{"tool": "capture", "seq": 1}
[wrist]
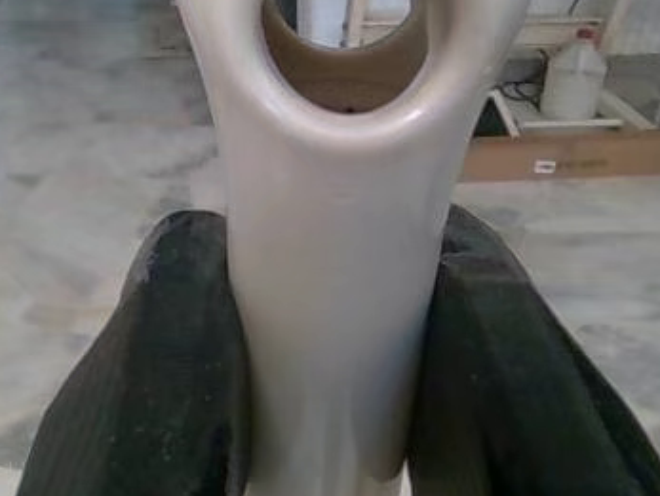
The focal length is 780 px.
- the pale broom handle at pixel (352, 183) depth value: 6 cm.
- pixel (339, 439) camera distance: 8 cm.
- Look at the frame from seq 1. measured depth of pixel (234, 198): 7 cm.
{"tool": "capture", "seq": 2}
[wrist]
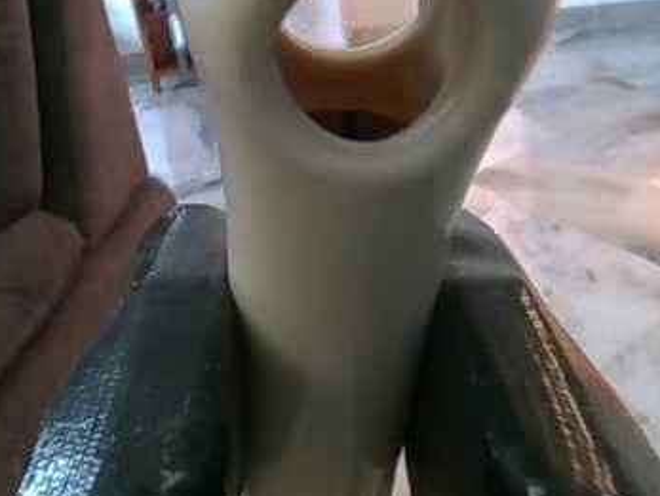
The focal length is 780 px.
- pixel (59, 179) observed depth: 89 cm.
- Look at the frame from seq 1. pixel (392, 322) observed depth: 7 cm.
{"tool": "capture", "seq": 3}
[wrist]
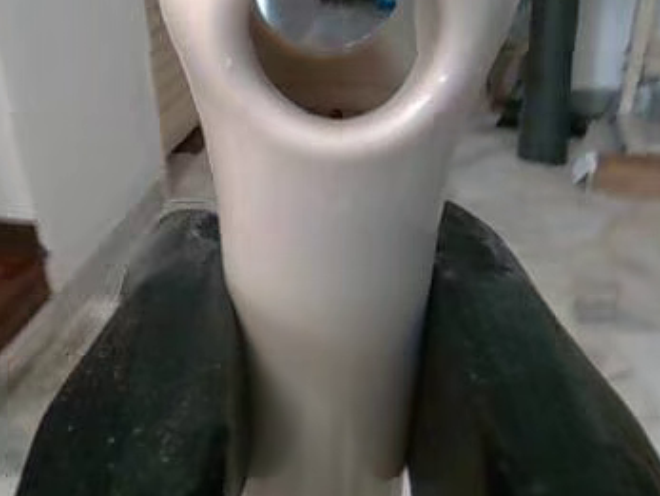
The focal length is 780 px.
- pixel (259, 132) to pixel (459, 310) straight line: 3 cm.
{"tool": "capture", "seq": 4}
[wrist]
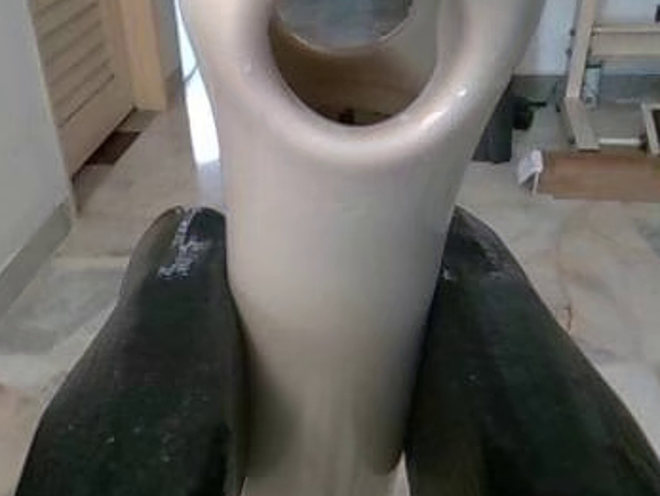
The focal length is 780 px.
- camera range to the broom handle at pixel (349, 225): 7 cm.
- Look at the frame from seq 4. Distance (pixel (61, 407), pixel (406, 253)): 3 cm.
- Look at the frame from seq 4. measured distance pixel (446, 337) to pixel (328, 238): 2 cm.
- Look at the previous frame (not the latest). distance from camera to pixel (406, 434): 9 cm.
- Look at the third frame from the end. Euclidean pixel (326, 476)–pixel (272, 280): 3 cm.
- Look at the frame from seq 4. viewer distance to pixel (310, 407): 8 cm.
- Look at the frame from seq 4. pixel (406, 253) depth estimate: 7 cm.
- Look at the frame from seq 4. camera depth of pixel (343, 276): 7 cm.
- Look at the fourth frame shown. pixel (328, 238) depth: 7 cm.
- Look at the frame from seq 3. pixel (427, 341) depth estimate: 8 cm.
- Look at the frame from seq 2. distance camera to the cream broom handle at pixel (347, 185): 6 cm.
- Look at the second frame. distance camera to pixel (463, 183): 7 cm.
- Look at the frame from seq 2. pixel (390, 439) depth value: 8 cm.
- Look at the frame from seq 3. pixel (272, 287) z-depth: 7 cm.
